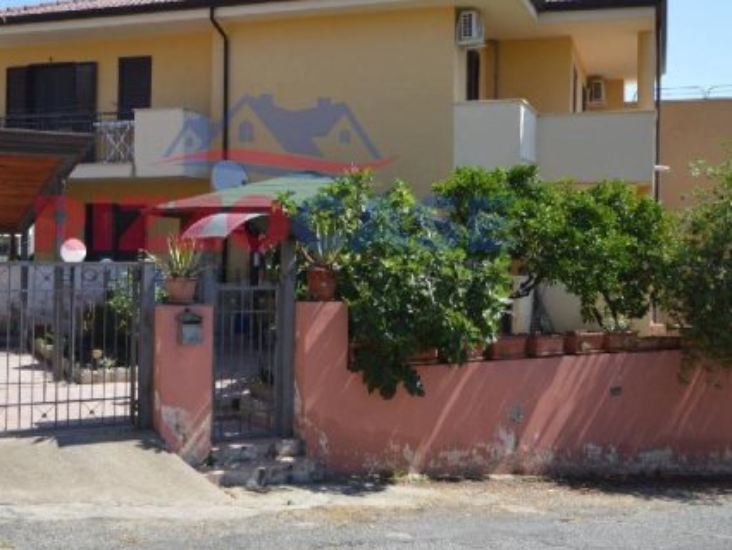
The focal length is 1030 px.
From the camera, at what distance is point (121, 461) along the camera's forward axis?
9254 mm

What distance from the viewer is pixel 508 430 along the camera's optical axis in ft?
38.9

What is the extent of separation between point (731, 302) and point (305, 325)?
549 centimetres

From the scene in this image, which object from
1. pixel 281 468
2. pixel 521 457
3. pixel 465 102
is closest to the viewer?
pixel 281 468

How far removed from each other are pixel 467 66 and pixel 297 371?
1008cm

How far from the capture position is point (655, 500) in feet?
38.1

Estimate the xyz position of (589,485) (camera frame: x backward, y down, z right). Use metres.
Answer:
(-12.19, 2.42, 2.57)

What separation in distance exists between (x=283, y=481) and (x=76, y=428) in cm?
206

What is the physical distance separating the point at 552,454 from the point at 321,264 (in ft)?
12.5

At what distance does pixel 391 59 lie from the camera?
1806 centimetres

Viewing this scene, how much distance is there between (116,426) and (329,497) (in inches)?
86.5

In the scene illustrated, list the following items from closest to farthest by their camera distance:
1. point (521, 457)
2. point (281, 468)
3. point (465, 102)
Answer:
point (281, 468) < point (521, 457) < point (465, 102)

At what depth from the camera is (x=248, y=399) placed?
429 inches

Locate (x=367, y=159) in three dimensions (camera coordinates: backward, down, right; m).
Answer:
(-18.28, -2.06, 0.02)

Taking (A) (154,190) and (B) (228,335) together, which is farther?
(A) (154,190)

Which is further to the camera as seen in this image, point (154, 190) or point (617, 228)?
point (154, 190)

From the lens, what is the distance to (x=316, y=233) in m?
10.5

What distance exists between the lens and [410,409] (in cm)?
1098

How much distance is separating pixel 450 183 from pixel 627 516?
4.19 metres

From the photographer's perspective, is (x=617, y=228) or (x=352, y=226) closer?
(x=352, y=226)

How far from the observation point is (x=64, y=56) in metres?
21.0

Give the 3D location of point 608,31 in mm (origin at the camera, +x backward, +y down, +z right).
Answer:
(-19928, -4669, 4646)

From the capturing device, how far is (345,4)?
58.5 feet
